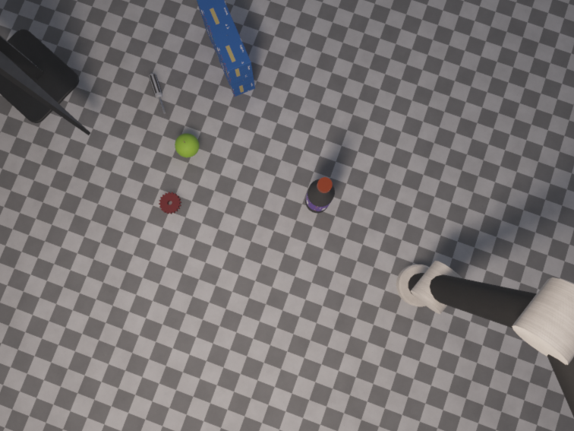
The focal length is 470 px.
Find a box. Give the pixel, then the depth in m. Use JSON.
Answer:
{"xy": [225, 40], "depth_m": 1.070}

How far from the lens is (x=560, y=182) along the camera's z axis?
119.6cm

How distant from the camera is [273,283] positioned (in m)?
1.16

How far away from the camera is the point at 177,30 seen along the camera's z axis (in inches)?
48.80

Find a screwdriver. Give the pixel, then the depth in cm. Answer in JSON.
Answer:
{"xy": [156, 89], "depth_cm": 120.0}

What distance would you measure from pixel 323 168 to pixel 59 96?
2.299 ft

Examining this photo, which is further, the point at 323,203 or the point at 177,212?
the point at 177,212

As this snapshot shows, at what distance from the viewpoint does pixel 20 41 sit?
1.22 m

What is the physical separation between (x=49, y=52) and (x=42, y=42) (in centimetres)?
4.3

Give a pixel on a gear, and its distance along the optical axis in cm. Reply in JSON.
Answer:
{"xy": [167, 200], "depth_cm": 117.3}

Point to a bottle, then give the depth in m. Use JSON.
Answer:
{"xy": [320, 194], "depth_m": 1.002}

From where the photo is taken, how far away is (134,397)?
3.702 feet

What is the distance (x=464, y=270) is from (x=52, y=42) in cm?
121.1

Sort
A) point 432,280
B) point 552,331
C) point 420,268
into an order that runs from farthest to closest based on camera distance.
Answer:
1. point 420,268
2. point 432,280
3. point 552,331

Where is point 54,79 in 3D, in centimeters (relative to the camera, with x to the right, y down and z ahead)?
(-60.1, -35.1, 121.2)

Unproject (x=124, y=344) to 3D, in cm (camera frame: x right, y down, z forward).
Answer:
(-39.5, 31.3, 114.3)

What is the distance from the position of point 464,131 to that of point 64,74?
3.410 ft

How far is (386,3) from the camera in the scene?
1251 millimetres

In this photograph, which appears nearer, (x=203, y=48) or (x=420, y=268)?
(x=420, y=268)

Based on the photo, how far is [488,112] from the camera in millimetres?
1216

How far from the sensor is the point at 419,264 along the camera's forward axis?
116.9 cm
